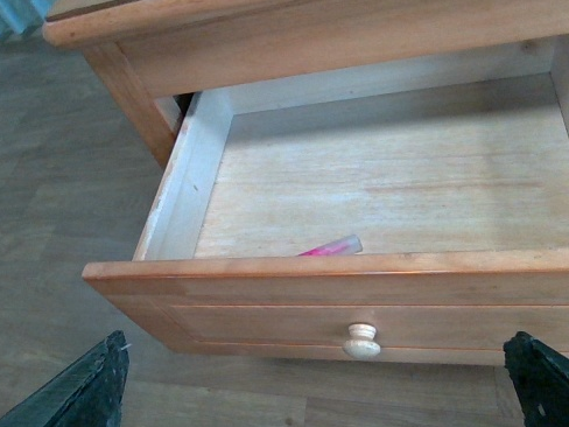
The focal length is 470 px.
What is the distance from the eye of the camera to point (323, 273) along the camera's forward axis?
26.5 centimetres

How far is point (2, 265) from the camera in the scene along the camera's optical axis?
97.6 cm

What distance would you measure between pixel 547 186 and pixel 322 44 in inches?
8.43

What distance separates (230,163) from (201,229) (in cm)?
8.5

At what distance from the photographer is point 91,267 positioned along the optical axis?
321mm

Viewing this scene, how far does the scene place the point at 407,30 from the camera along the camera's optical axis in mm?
335

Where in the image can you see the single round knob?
(362, 340)

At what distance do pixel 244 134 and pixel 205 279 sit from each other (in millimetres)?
262

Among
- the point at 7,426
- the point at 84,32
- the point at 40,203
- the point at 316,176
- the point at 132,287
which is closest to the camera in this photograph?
the point at 7,426

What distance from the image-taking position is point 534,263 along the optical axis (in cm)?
23.9

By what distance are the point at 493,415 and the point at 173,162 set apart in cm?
47.7

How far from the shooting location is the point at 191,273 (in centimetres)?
29.0

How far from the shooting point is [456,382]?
58.7 centimetres

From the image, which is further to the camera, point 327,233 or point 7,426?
point 327,233

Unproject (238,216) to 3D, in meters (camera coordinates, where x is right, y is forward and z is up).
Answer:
(-0.045, 0.449, -0.003)

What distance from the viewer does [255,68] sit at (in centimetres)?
37.8

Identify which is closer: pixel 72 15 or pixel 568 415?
pixel 568 415

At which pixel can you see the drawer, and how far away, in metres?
[247, 321], 0.337 metres

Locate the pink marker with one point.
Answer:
(331, 246)

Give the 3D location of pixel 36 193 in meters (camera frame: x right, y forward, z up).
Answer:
(-0.594, 1.094, 0.049)
